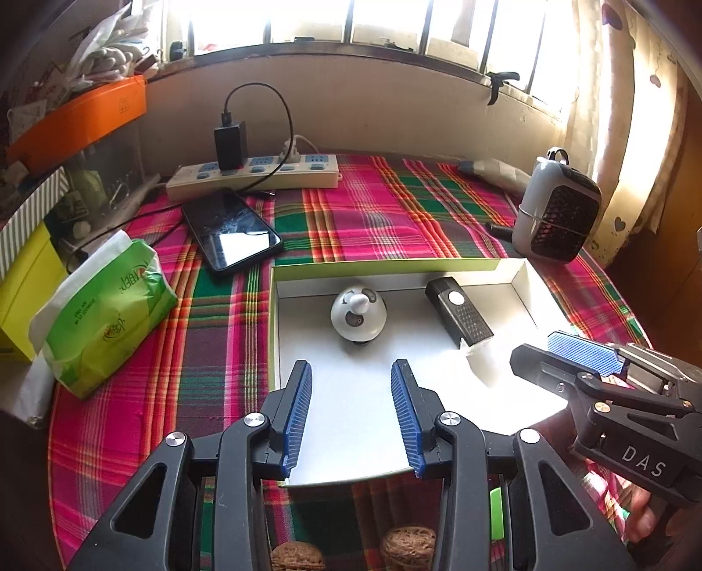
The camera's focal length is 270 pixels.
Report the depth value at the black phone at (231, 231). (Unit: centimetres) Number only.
25.5

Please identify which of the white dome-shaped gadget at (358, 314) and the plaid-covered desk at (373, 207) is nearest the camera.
white dome-shaped gadget

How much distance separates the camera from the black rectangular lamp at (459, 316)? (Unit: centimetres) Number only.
19.1

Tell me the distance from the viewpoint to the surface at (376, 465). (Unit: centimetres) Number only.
13.9

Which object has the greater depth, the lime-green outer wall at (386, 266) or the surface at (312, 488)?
lime-green outer wall at (386, 266)

